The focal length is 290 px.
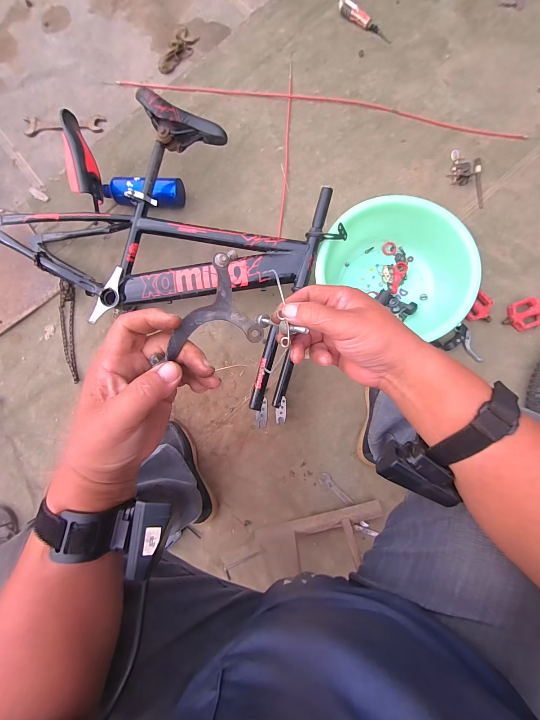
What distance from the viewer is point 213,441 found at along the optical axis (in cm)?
77.7

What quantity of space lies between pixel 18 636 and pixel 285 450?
1.957ft

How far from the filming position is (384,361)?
0.832 feet

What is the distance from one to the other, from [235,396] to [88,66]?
1.085 m

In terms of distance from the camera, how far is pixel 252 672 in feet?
0.752

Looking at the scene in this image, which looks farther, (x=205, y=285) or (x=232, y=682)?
(x=205, y=285)

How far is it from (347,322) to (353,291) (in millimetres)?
45

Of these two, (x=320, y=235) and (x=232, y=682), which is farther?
(x=320, y=235)

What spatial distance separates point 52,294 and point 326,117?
36.46 inches

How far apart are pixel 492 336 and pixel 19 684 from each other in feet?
3.366

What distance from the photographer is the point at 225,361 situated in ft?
2.614

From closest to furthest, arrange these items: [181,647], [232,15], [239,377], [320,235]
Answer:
[181,647] → [320,235] → [239,377] → [232,15]

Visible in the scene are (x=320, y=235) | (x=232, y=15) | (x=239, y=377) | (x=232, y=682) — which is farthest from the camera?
(x=232, y=15)

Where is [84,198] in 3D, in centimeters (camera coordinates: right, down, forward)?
(-52.7, -45.7, 83.0)

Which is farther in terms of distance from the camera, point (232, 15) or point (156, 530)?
point (232, 15)

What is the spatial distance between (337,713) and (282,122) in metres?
1.122

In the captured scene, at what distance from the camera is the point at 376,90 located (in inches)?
33.09

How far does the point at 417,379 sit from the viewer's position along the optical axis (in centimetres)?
25.1

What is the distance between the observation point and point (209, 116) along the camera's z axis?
847mm

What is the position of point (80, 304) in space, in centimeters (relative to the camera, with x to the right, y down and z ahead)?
(-53.2, -15.6, 82.1)

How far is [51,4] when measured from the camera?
35.09 inches

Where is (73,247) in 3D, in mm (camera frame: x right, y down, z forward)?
(-561, -321, 835)

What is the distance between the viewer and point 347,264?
0.799 meters
